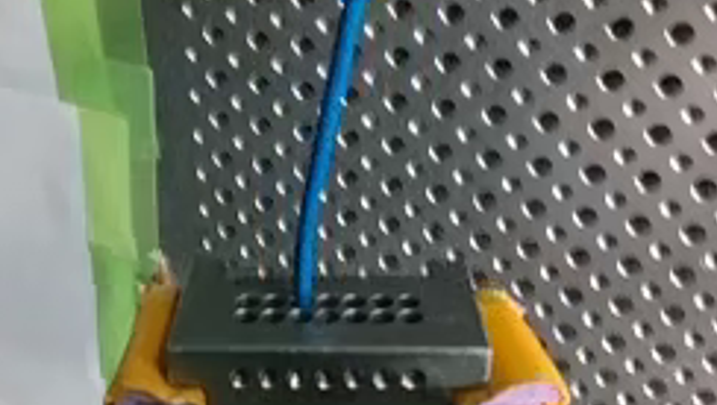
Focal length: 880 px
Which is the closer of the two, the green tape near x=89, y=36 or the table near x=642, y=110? table
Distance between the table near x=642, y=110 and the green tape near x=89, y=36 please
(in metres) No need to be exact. 0.24
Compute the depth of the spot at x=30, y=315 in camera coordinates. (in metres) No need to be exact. 0.51
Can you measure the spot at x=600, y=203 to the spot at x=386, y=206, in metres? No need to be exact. 0.09
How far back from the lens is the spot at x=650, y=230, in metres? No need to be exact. 0.36
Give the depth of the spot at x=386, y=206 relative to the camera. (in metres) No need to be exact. 0.39
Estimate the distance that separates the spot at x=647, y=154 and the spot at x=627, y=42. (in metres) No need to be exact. 0.05
